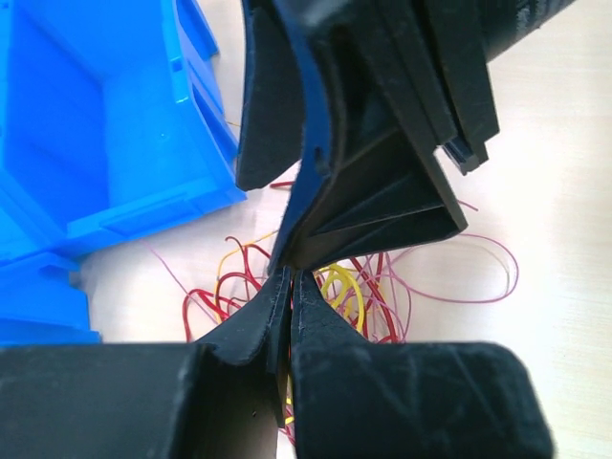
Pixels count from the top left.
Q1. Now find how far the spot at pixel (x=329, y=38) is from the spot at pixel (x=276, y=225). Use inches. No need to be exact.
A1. Roughly 10 in

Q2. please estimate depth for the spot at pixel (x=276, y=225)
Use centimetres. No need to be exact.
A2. Roughly 32 cm

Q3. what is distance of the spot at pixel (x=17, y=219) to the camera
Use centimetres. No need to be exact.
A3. Roughly 27 cm

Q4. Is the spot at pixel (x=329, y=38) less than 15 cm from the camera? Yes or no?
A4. Yes

